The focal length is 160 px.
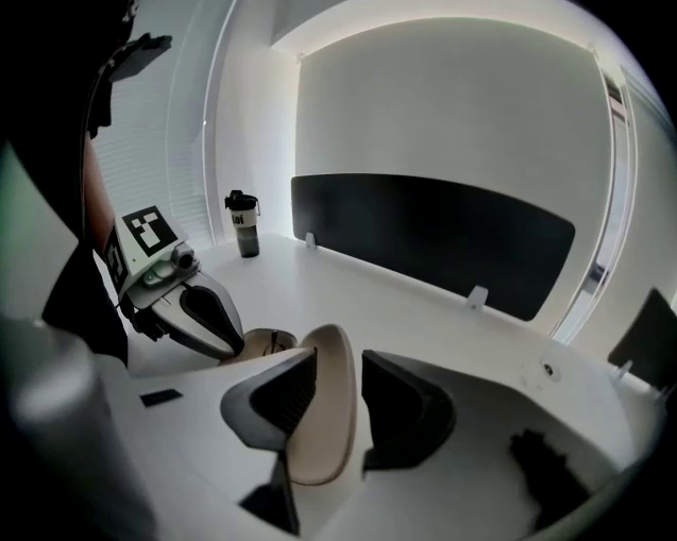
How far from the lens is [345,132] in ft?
1.685

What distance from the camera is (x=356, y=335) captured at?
0.844ft

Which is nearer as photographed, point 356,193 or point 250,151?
point 356,193

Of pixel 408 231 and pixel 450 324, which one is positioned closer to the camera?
pixel 450 324

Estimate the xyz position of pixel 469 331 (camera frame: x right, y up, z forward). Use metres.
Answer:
(0.262, -0.123, 0.256)

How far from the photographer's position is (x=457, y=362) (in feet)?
0.659

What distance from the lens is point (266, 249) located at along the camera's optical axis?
1.877ft

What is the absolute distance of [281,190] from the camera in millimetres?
756

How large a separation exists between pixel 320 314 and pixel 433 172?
1.735 ft

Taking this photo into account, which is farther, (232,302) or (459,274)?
(459,274)

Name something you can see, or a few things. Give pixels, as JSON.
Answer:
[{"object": "slipper", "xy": [324, 423]}]

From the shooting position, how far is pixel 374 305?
326 mm

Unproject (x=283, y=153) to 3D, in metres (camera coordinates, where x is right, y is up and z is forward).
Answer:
(-0.280, 0.589, 0.676)

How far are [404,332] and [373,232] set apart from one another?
0.866 ft

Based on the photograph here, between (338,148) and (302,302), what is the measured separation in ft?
2.031

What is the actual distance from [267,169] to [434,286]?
2.771 feet

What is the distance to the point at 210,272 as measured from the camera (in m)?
0.401

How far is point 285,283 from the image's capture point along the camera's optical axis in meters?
0.381
